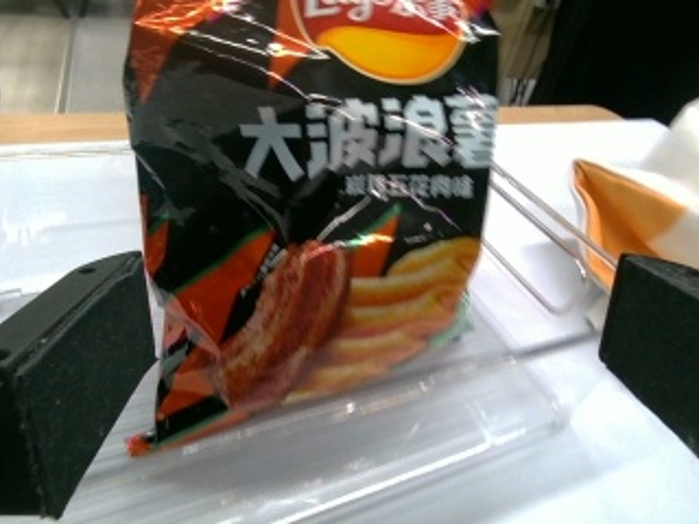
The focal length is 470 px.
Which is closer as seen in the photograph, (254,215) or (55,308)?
(55,308)

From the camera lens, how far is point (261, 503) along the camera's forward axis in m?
0.181

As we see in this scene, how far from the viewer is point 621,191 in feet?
0.980

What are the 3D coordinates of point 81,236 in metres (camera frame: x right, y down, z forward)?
(-0.160, -0.015, 0.273)

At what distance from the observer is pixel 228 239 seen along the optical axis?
15.2cm

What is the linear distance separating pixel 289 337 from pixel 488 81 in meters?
0.107

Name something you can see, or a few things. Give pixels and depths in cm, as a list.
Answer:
- chip bag (311,208): 15.0 cm

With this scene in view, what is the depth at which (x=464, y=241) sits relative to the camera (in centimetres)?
16.4

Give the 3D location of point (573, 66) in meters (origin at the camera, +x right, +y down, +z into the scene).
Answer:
(0.683, -0.599, 1.472)

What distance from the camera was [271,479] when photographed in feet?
0.618

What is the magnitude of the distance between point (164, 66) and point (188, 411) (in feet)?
0.374

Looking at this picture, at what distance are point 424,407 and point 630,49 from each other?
4.984ft

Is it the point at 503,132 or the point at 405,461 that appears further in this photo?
the point at 503,132

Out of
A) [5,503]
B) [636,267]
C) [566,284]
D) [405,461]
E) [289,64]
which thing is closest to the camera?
[5,503]

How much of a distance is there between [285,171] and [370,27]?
5.3cm

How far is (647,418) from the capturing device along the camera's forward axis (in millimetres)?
247

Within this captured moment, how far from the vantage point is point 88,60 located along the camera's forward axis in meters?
2.193

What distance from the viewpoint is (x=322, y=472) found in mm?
194
